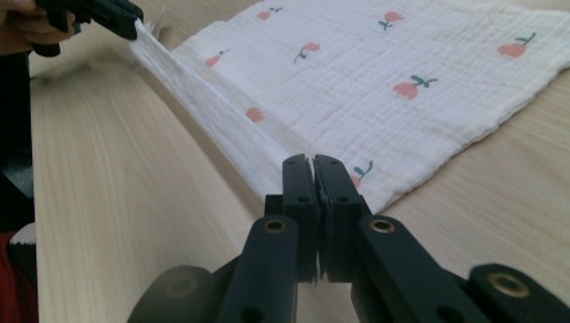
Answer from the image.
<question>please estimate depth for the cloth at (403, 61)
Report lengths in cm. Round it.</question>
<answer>22 cm, roughly.</answer>
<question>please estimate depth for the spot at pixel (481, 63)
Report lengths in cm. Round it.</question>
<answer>19 cm, roughly.</answer>
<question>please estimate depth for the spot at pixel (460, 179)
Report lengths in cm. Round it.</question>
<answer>15 cm, roughly.</answer>
